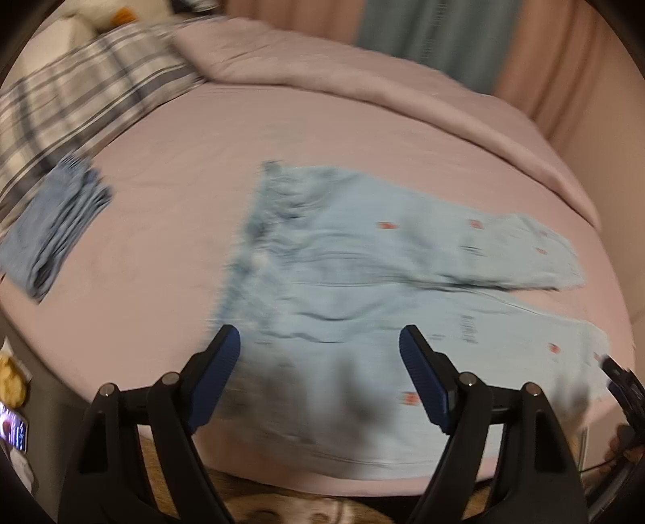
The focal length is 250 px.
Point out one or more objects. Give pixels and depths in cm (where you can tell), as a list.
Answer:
- folded blue garment (53, 233)
- pink bed (169, 210): 25.3 cm
- plaid pillow (81, 93)
- pink duvet (363, 76): 51.7 cm

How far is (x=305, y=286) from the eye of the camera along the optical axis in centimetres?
22.2

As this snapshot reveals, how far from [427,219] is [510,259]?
0.425 feet

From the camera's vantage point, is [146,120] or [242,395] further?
[146,120]

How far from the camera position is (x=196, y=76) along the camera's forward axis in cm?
49.5

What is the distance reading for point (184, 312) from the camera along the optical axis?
0.19 metres

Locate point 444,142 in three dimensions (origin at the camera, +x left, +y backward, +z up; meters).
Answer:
(-0.290, -0.497, 0.295)

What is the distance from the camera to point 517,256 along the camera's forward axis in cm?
26.6

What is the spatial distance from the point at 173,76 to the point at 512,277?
830mm

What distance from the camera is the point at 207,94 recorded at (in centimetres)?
48.3

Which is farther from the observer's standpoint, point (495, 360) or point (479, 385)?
point (495, 360)

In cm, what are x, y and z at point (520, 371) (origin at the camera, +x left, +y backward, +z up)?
(-22.0, -19.4, -12.0)

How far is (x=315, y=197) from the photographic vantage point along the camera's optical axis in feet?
0.85

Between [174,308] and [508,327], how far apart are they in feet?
1.17

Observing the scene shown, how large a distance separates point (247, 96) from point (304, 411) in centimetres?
63.9

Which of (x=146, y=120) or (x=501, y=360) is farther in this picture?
(x=146, y=120)

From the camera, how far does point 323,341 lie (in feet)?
0.64

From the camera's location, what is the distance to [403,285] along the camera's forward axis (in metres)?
0.23
